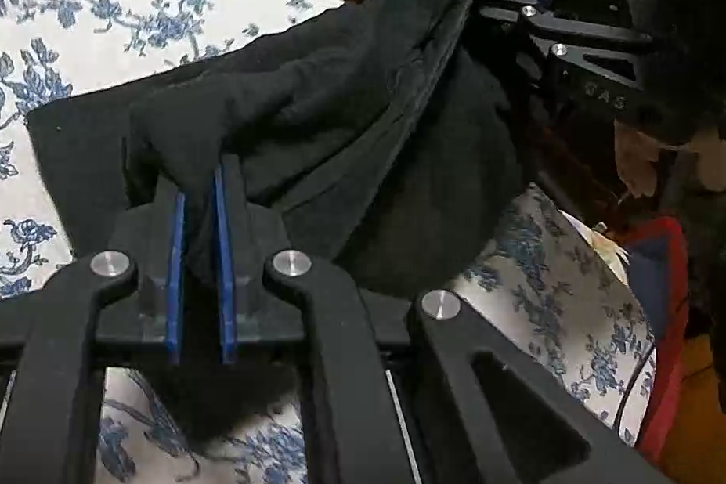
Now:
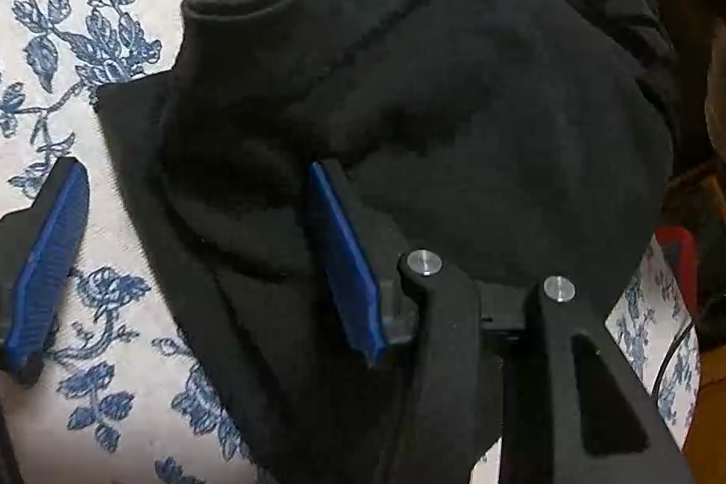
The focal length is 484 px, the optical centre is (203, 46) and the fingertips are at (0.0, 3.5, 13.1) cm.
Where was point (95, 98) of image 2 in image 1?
[26, 120]
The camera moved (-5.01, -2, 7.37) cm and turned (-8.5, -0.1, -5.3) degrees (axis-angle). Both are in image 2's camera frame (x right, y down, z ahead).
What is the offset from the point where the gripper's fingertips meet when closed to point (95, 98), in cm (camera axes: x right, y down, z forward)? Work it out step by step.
In image 1: (26, 120)
Lens distortion: too large to triangulate
Depth by eye ~ 14.0 cm
Right of the camera = (x - centre x) * depth / focal length = (95 - 203) * 14.0 / 484 = -3.1 cm
Down from the camera = (y - centre y) * depth / focal length = (98 - 46) * 14.0 / 484 = 1.5 cm
Offset = (right, down, depth) - fingertips = (-3.1, 1.5, 14.0) - (0.0, 3.5, 13.1) = (-3.1, -2.0, 0.9) cm
Between the fingers? maybe
